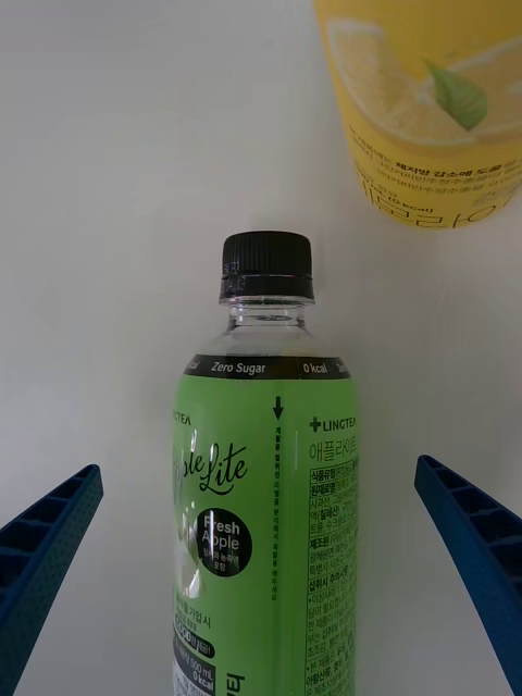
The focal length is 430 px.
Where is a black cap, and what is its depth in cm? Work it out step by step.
Pixel: (247, 264)
Edge pixels: (223, 265), (311, 265)
Apparent size = 311 − 223 = 88 px
Real size ≈ 2.9 cm
Distance = focal length × real size ÷ apparent size = 430 × 2.9 ÷ 88 = 14.2 cm
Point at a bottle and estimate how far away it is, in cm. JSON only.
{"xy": [266, 446], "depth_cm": 11.7}
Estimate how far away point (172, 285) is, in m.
0.19
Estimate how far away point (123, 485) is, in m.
0.20
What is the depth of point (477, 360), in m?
0.16
